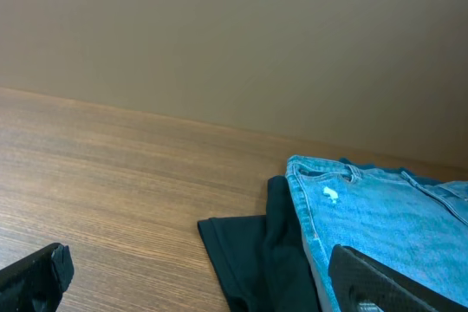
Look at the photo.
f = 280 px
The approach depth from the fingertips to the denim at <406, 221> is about 20 centimetres.
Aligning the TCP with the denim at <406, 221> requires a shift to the right.
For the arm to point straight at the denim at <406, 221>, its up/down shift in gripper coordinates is 14 centimetres down.
